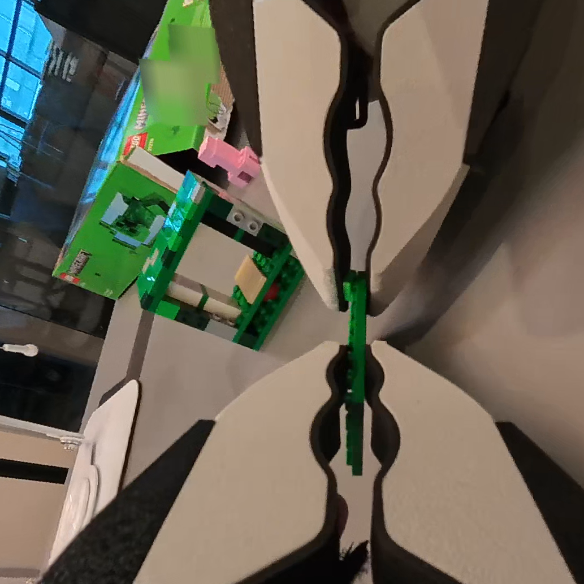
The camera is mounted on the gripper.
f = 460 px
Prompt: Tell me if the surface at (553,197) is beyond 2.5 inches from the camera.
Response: yep

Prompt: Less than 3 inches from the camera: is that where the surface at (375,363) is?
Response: nope

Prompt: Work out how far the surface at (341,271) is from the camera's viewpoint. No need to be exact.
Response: about 6 inches

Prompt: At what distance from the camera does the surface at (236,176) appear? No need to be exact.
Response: about 15 inches

